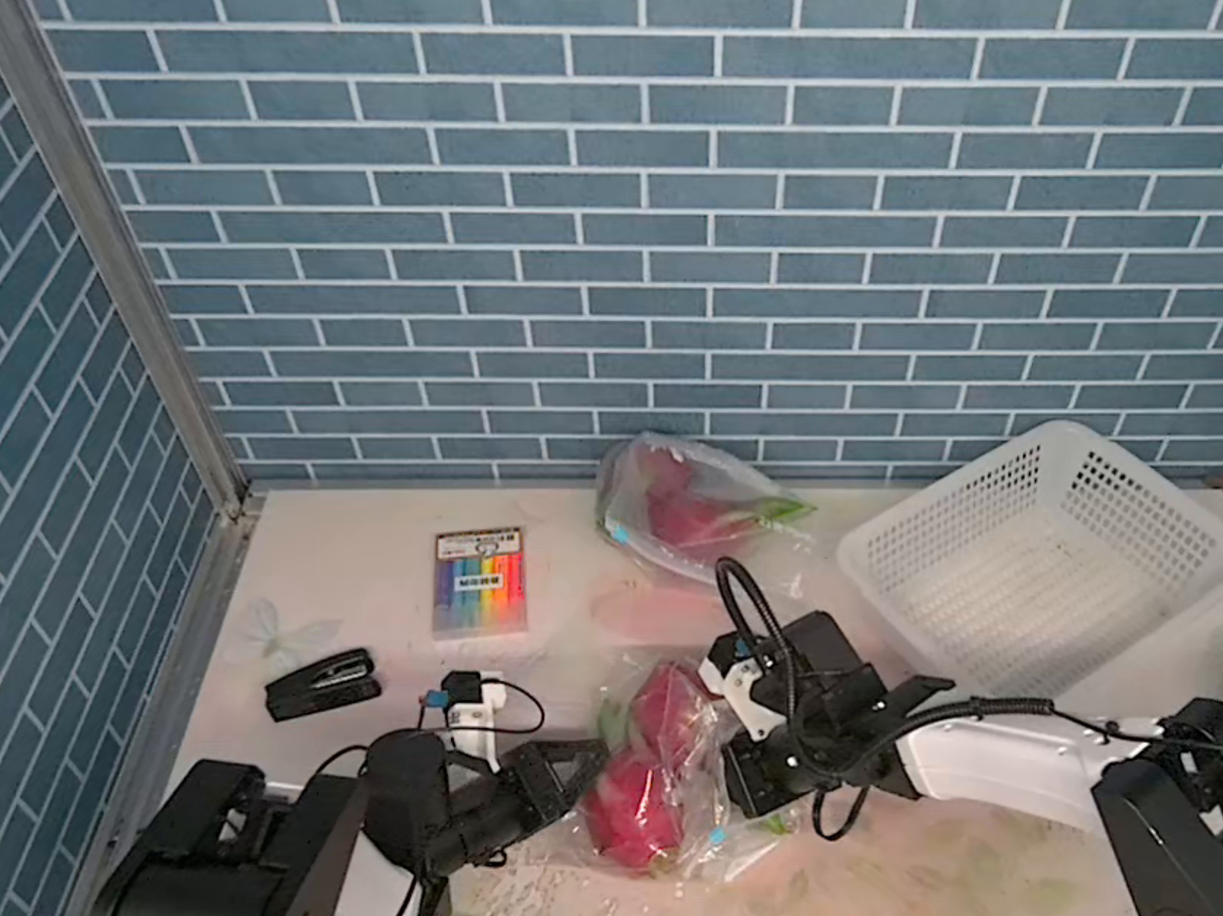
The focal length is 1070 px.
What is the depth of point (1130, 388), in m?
1.169
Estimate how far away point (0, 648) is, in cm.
86.3
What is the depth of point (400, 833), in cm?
75.7
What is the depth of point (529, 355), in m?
1.131
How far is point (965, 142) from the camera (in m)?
0.952
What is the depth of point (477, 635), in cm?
110.6
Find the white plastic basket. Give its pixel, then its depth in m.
(1045, 556), 1.171 m
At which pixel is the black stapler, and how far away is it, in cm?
(343, 678), 104.3 cm
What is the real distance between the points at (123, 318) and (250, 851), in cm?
70.6
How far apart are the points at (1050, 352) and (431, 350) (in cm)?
65.1
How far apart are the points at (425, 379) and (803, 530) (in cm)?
44.3
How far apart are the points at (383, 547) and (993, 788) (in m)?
0.775
